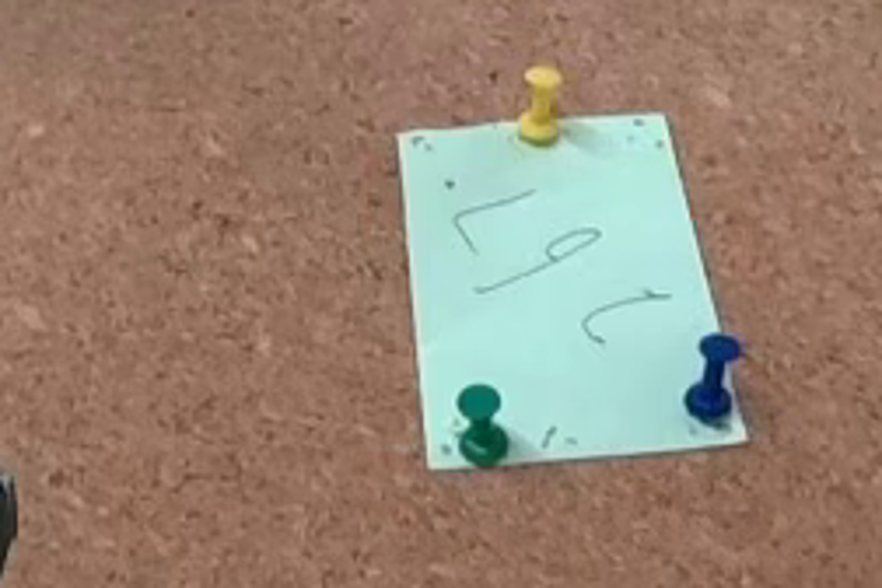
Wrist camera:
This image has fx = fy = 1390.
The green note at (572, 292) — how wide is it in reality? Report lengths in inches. 2.0 in
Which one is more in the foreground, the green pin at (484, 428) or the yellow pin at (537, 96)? The green pin
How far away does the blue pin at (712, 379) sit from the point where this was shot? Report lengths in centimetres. 22.0 cm
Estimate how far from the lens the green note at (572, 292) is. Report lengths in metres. 0.236 m
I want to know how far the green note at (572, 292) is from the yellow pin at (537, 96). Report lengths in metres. 0.041 m
